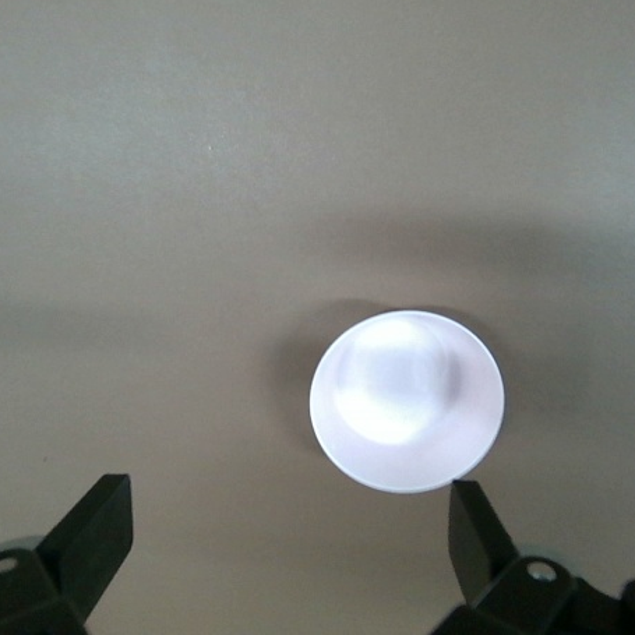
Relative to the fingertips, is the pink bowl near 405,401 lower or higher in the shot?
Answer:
Higher
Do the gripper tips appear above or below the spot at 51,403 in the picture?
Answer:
Below
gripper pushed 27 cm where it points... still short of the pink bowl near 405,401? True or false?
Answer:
False
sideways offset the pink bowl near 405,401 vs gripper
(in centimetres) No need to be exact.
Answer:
right by 6
